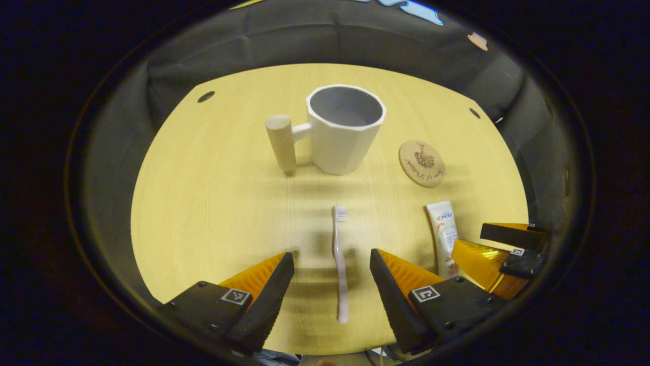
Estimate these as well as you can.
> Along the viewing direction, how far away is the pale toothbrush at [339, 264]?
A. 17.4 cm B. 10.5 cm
A.
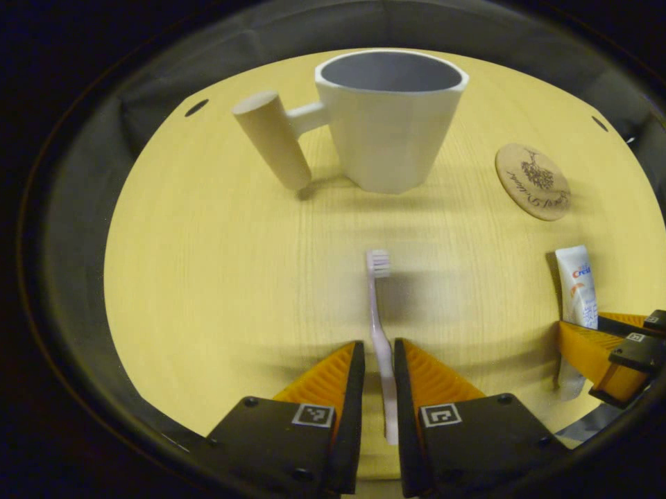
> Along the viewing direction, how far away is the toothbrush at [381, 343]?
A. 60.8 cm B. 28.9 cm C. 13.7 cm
C.
